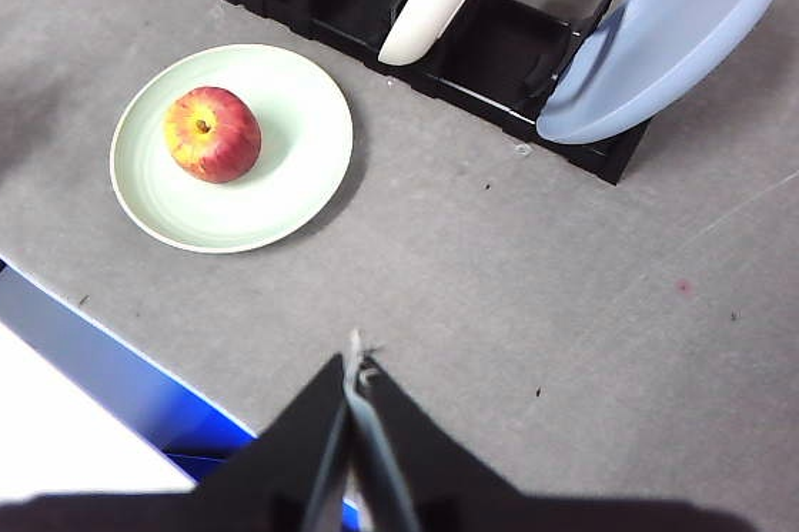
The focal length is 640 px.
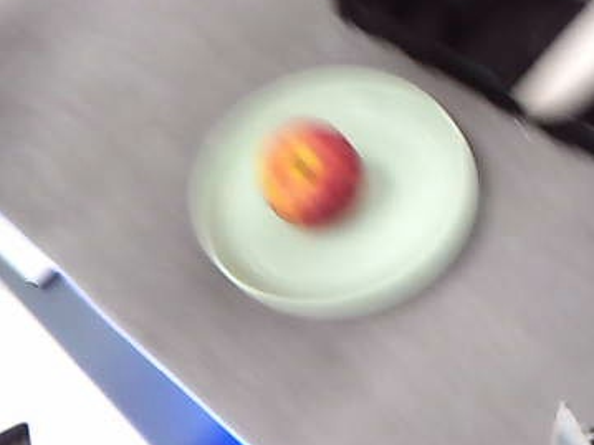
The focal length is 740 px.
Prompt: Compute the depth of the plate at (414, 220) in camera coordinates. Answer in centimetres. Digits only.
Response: 53.7

